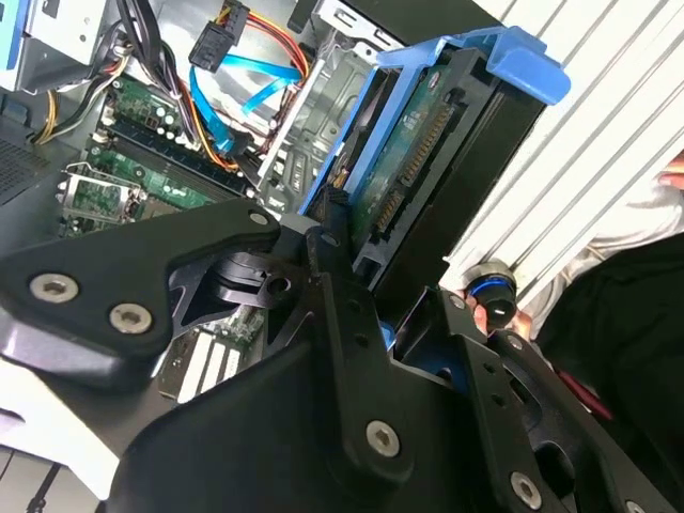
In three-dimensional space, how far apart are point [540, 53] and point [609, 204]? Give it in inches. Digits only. 18.4
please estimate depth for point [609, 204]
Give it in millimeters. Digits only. 484
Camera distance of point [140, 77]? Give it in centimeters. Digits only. 38.4
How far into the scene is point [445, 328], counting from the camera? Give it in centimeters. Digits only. 11.2
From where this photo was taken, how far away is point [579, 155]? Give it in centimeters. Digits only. 45.3
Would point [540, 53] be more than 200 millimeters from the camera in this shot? Nope
